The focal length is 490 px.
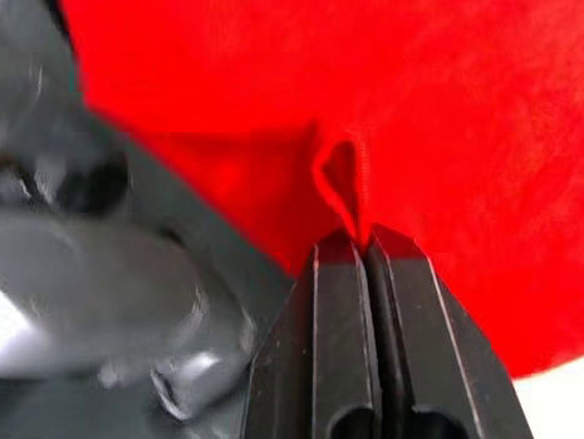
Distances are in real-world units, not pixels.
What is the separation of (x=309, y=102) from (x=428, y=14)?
0.130ft

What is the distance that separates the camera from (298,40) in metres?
0.119

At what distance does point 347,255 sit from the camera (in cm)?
7.9

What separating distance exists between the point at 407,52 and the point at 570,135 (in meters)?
0.045

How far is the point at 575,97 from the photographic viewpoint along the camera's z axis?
0.381 feet

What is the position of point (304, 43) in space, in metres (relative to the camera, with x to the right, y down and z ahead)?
(0.003, -0.043, 0.119)

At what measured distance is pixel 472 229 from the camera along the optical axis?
111 mm

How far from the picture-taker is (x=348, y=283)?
0.073 metres

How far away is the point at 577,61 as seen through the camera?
0.119 m

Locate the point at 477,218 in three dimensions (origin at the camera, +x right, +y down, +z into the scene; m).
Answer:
(0.043, 0.000, 0.111)

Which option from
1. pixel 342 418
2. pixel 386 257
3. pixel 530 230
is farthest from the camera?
pixel 530 230

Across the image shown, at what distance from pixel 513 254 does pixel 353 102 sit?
51 millimetres

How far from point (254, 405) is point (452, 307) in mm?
31

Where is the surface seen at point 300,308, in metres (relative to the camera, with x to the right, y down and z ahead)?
(0.001, 0.013, 0.072)

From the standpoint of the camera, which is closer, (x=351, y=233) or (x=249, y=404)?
(x=249, y=404)

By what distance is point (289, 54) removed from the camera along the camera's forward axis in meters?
0.118

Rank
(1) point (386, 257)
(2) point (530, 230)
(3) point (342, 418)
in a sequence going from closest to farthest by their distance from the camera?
1. (3) point (342, 418)
2. (1) point (386, 257)
3. (2) point (530, 230)

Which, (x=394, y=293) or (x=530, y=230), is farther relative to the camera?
(x=530, y=230)

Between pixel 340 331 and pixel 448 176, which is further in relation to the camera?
pixel 448 176

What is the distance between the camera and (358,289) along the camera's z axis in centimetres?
7.1

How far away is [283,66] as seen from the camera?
118mm

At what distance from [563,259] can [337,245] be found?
6.0cm
